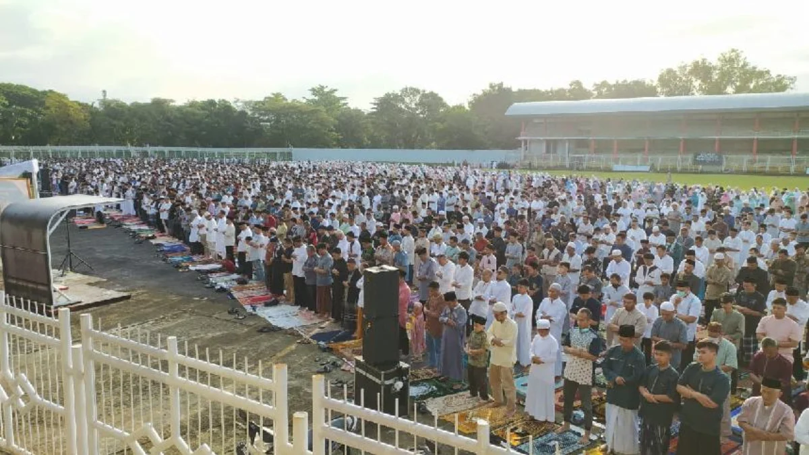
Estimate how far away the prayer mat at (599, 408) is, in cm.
720.7
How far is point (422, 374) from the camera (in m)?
8.398
